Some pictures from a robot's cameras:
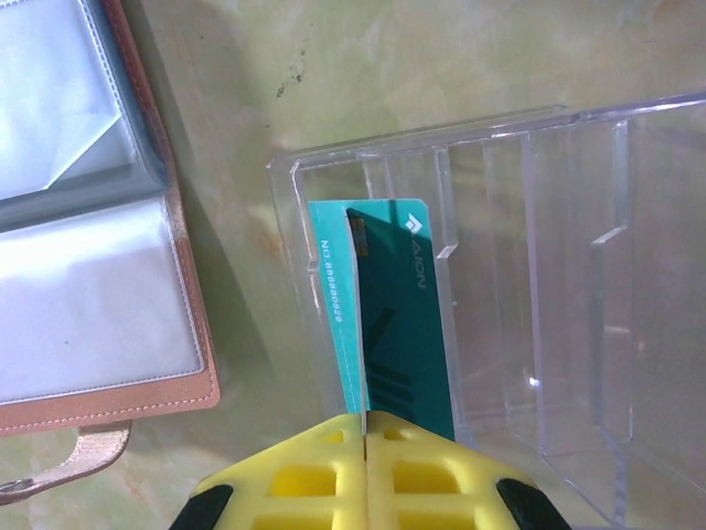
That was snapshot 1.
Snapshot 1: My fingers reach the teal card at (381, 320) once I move 0.5 centimeters right, 1.0 centimeters up and 3.1 centimeters forward.
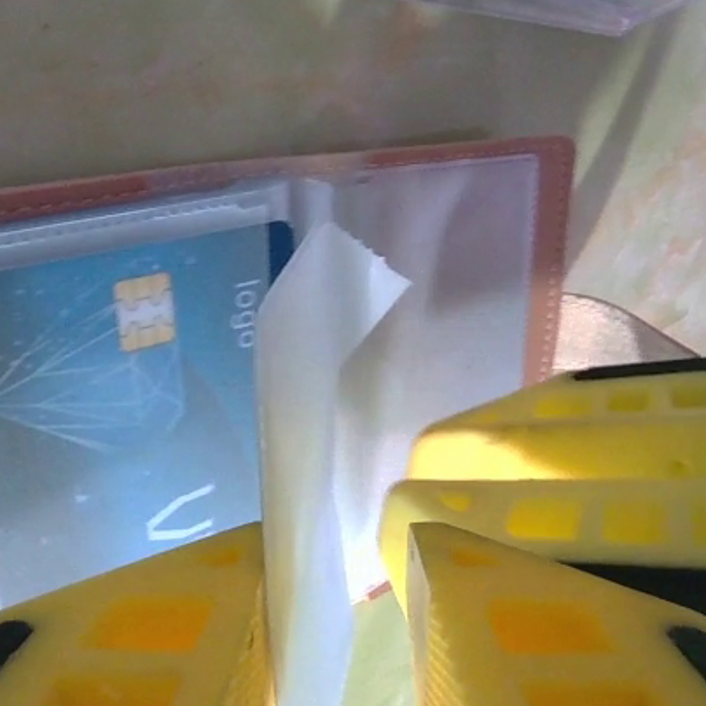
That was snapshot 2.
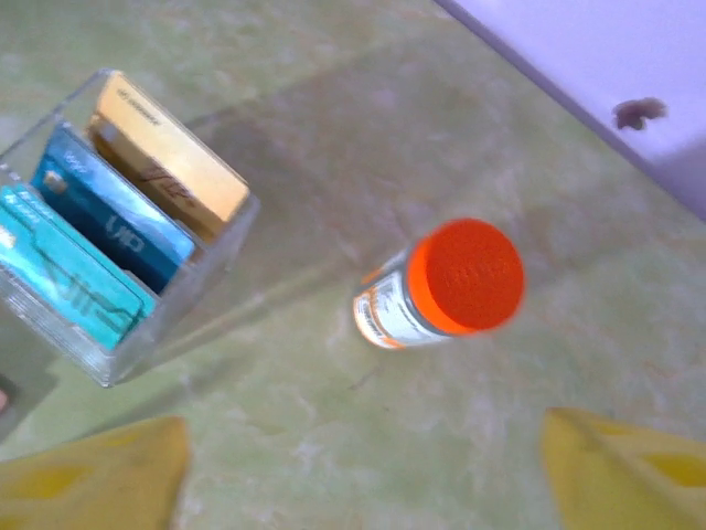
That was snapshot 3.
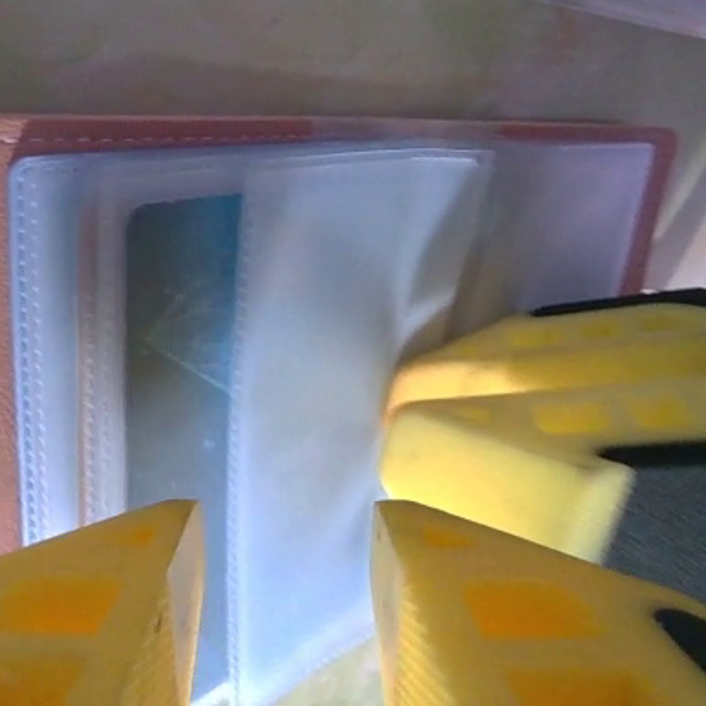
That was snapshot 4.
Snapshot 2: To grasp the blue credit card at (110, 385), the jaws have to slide left.
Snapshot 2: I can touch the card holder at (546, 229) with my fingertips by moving 4.7 centimeters right, 0.7 centimeters up and 8.2 centimeters forward.
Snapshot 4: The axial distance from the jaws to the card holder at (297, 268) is 2.7 centimeters.
